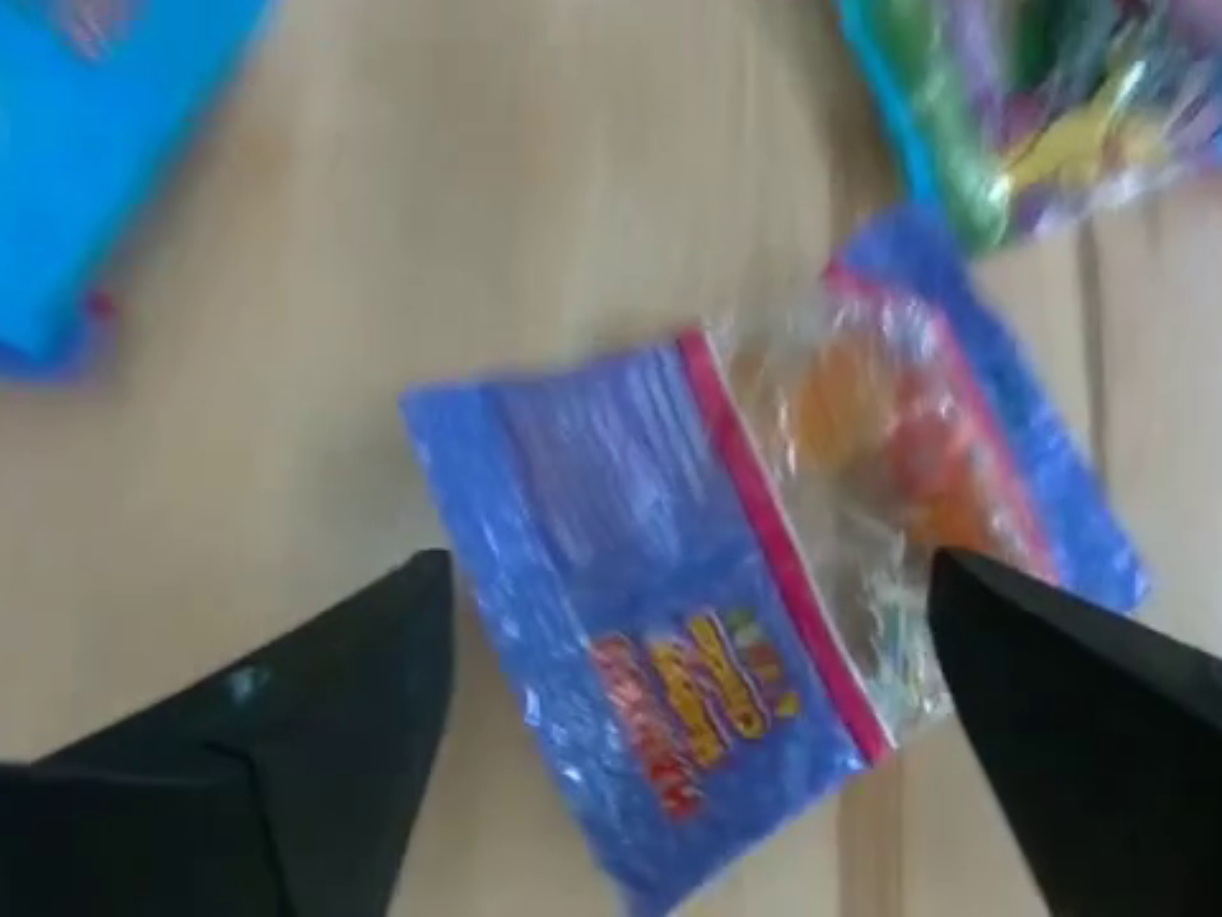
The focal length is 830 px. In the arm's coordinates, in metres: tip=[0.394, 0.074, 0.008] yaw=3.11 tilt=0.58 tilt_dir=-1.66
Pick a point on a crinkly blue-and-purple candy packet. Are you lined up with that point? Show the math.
Crinkly blue-and-purple candy packet: at (767, 574)
Going straight down, the gripper lands at: (712, 600)
Error right in the image ≈ 0.009 m
Error up in the image ≈ 0.003 m
Image right, in the arm's axes = (cos(yaw), sin(yaw)) = (cos(3.11), sin(3.11)) = (-1.000, 0.032)
Image up, in the arm's axes = (-sin(yaw), cos(yaw)) = (-0.032, -1.000)
Move = error right × image right + error up × image up = 0.009 × (-1.000, 0.032) + 0.003 × (-0.032, -1.000) = (-0.009, -0.003) m
Goal = tip + move = (0.394, 0.074) + (-0.009, -0.003) = (0.385, 0.071) m
Length of the move = √((-0.009)² + (-0.003)²) = 0.009 m
Lined up (within 0.02 m)? 0.009 < 0.02, so yes
